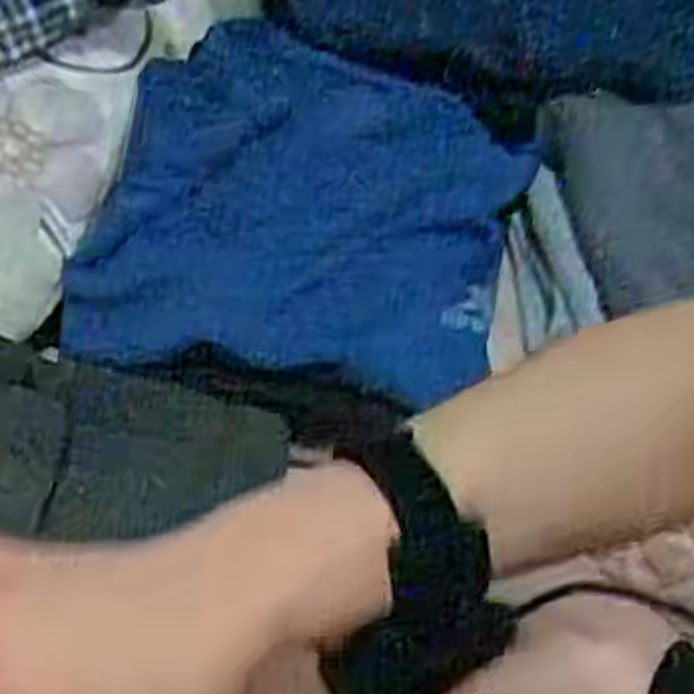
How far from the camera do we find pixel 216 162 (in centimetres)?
69.4

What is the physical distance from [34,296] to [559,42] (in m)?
0.44

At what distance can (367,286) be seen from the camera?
0.65 meters

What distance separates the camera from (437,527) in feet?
1.30

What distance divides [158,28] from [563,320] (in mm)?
295

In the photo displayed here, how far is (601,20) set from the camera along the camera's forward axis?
2.894 feet

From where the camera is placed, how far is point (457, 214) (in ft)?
2.29

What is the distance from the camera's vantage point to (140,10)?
69.6 centimetres

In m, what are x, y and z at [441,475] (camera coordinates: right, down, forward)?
(0.031, 0.042, 0.390)

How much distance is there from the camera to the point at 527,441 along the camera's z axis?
1.302 feet

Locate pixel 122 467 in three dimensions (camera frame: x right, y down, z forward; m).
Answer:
(-0.110, 0.059, 0.582)

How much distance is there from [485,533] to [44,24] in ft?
1.36

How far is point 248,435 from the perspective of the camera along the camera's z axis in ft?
2.01

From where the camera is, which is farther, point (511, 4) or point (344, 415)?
point (511, 4)

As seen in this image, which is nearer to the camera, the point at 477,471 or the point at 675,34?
the point at 477,471

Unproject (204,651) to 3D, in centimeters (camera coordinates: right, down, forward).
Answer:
(-4.5, 9.5, 37.3)

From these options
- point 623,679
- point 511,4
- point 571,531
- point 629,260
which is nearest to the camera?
point 571,531

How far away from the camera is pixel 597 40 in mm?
877

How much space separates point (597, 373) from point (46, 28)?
406 mm

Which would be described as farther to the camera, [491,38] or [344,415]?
[491,38]

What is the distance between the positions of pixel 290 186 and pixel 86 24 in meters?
0.15

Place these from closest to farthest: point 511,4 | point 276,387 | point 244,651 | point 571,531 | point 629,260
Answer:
point 244,651, point 571,531, point 276,387, point 629,260, point 511,4

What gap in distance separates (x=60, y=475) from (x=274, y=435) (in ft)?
0.37
